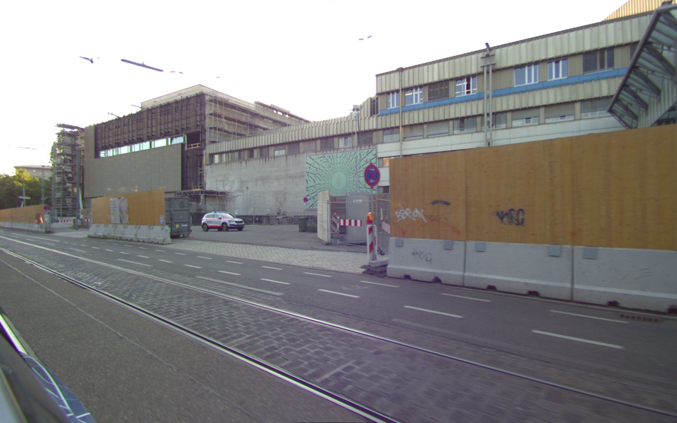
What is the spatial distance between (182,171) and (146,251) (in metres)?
42.4

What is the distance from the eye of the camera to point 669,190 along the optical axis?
5.70 m

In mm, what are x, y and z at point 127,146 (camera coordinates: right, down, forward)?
(-37345, -11278, 63952)

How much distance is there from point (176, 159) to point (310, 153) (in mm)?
25287

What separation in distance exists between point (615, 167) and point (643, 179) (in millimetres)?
425

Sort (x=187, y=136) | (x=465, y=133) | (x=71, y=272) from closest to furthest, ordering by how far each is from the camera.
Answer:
(x=71, y=272), (x=465, y=133), (x=187, y=136)

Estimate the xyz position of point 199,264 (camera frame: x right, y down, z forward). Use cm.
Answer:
(-444, 176, 1167)

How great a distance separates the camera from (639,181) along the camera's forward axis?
19.4 ft

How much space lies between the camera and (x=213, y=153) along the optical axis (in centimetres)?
5113

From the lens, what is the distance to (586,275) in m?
6.36

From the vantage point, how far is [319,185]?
135 ft

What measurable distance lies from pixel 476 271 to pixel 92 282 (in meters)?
8.71

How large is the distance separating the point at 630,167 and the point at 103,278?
37.5 feet

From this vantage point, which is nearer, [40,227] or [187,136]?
[40,227]

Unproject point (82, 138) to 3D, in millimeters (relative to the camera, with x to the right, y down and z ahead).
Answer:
(-52526, -14648, 73724)

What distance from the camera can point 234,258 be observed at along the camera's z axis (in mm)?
13768

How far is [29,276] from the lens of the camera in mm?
9042

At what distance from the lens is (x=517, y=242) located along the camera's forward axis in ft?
23.6

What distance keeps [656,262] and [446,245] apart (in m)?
3.57

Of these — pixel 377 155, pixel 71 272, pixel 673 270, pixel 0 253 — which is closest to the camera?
pixel 673 270

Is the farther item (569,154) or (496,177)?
(496,177)

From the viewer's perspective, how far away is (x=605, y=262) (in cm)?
621
